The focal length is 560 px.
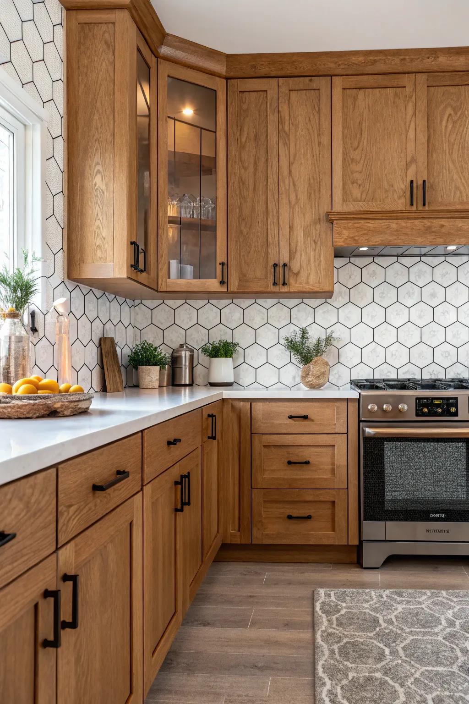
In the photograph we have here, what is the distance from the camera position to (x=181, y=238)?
116 inches

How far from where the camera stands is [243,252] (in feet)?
9.89

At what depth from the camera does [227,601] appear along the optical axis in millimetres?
2344

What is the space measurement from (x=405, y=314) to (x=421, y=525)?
3.99ft

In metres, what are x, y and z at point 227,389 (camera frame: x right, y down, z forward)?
(-0.04, 0.20, 3.09)

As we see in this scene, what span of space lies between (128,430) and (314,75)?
2.42 meters

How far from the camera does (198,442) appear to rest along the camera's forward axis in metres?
2.24

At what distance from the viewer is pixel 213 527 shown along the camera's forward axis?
2.60m

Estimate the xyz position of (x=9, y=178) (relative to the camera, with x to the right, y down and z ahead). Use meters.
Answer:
(-0.83, -0.64, 2.08)

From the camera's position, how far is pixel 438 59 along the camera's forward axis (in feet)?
9.59

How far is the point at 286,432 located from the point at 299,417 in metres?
0.10

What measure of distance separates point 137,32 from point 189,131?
0.56m

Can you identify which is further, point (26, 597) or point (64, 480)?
point (64, 480)

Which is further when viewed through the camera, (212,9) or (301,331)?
(301,331)

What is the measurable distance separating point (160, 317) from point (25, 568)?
2640 millimetres

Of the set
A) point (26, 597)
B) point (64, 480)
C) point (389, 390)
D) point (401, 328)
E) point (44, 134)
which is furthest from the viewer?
point (401, 328)

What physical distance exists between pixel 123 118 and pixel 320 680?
2.19 m

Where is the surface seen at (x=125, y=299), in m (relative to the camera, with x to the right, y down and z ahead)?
(-0.63, -0.30, 3.26)

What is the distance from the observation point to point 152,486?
1.57 metres

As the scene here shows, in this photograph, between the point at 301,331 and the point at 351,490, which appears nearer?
the point at 351,490

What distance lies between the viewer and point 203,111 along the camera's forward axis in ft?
9.79

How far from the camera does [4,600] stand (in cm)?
78

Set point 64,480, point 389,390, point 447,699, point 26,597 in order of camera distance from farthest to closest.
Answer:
point 389,390 → point 447,699 → point 64,480 → point 26,597
